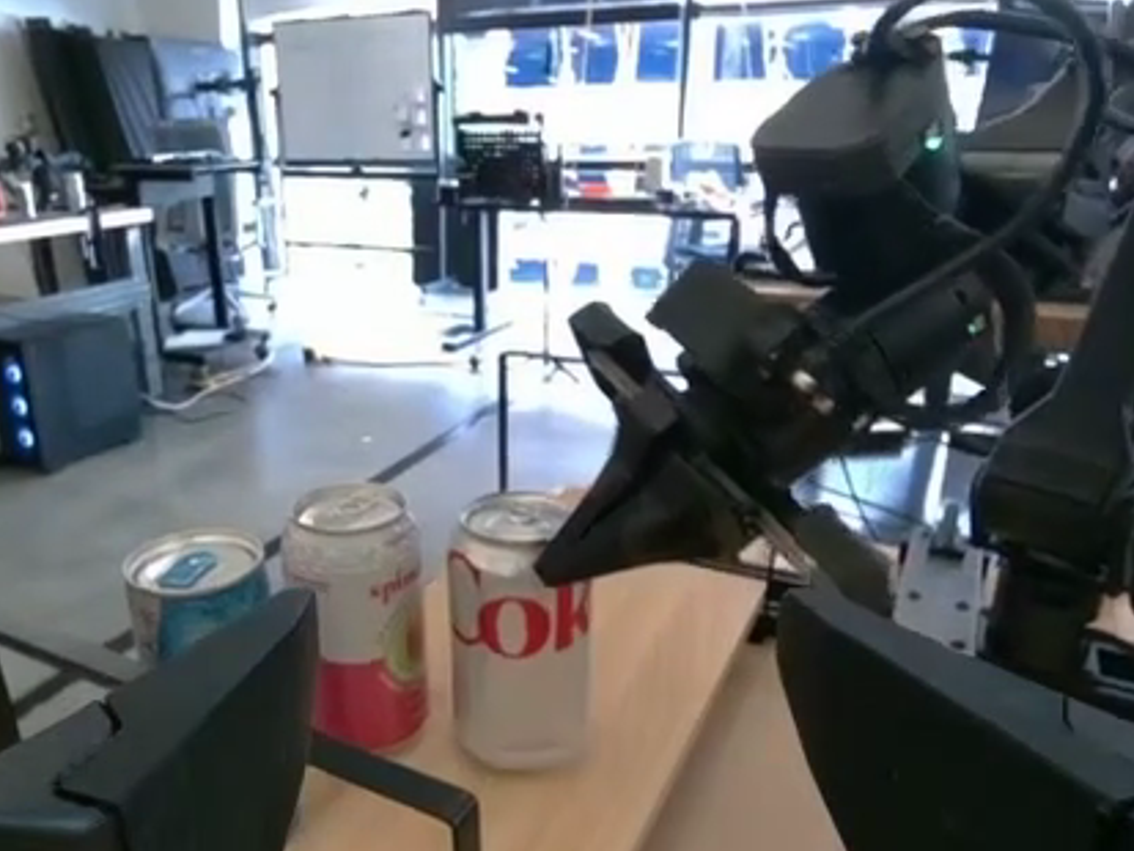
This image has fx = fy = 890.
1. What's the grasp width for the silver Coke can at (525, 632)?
Around 59 mm.
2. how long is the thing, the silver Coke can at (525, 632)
Around 129 mm.
